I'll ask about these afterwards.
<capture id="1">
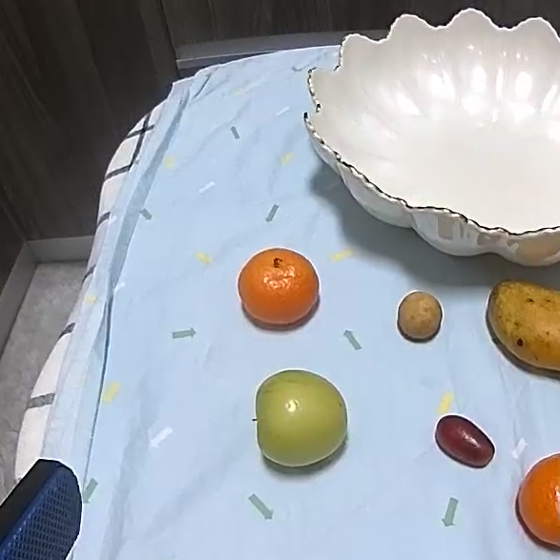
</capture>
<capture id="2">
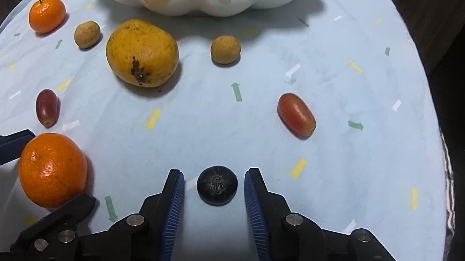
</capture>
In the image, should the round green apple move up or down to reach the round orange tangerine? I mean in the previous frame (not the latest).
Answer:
up
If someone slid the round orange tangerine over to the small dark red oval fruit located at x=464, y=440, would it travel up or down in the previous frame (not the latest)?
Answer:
down
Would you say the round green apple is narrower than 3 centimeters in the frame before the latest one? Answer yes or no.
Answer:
No.
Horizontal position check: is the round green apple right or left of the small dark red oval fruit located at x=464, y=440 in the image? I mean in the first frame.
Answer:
left
